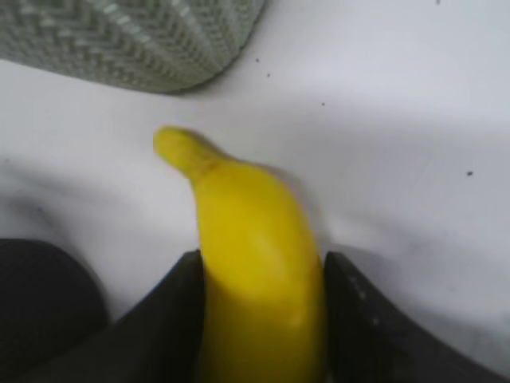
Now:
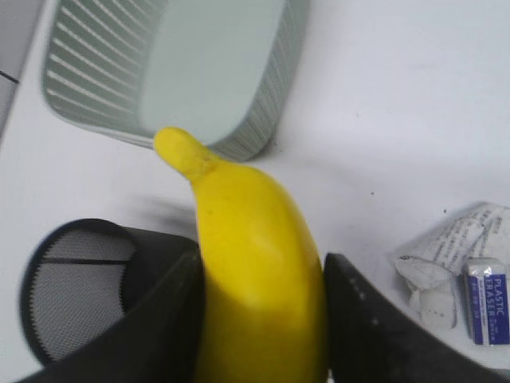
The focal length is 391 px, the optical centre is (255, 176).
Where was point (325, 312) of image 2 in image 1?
on the gripper
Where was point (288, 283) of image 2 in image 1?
moved
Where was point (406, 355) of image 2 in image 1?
on the gripper
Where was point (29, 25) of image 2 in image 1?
out of view
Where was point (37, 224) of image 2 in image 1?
out of view
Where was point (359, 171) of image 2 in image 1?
[455, 116]
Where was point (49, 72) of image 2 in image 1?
out of view
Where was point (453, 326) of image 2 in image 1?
out of view
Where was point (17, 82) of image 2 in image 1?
out of view
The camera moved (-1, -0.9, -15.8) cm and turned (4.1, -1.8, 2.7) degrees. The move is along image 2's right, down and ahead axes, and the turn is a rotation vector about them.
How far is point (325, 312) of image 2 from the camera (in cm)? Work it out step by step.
Match in image 1: it moves with the camera, so can't triangulate
Depth by eye ≈ 10.8 cm
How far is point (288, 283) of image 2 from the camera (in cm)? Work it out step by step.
Match in image 1: it moved, so can't triangulate
Depth by eye ≈ 10.2 cm
